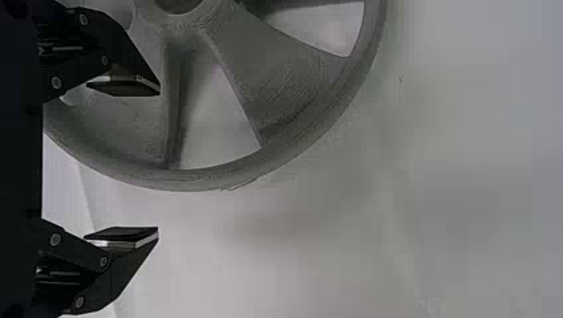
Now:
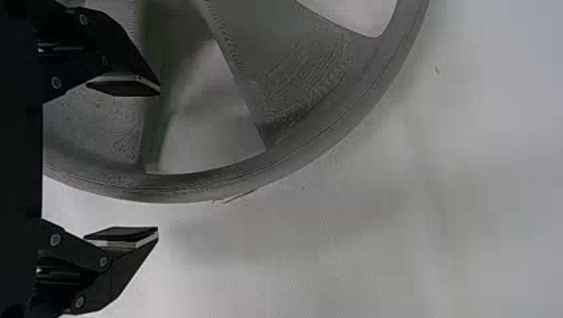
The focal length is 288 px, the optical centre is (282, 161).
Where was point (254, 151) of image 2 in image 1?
[251, 150]
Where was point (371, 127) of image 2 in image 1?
[345, 128]
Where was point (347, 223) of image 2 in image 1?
[327, 205]
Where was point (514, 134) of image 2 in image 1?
[464, 130]
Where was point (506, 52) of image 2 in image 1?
[456, 62]
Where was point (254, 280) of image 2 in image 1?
[255, 252]
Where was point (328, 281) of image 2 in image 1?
[313, 252]
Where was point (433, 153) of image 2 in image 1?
[397, 147]
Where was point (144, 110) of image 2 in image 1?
[166, 121]
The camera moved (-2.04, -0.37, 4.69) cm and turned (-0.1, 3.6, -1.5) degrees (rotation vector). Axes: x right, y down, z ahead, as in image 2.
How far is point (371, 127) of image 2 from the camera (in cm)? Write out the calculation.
Match in image 1: (345, 128)
Lens distortion: small
Corrected for the turn = (345, 128) rotated by (0.1, -3.6, 1.5) degrees = (327, 129)
Shift in x = 327 - 371 = -44 px
Pixels from centre = 327 - 282 = 45 px
Depth = (focal length × move right - pixels from centre × move ahead) / shift = (288 × (-2.04) - 45 × 4.69) / (-44) = (-587.52 - 211.05) / (-44) = -798.57 / (-44) = 18.1 cm
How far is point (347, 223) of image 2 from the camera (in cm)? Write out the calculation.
Match in image 1: (327, 205)
Lens distortion: small
Corrected for the turn = (327, 205) rotated by (0.1, -3.6, 1.5) degrees = (307, 205)
Shift in x = 307 - 347 = -40 px
Pixels from centre = 307 - 282 = 25 px
Depth = (focal length × move right - pixels from centre × move ahead) / shift = (288 × (-2.04) - 25 × 4.69) / (-40) = (-587.52 - 117.25) / (-40) = -704.77 / (-40) = 17.6 cm
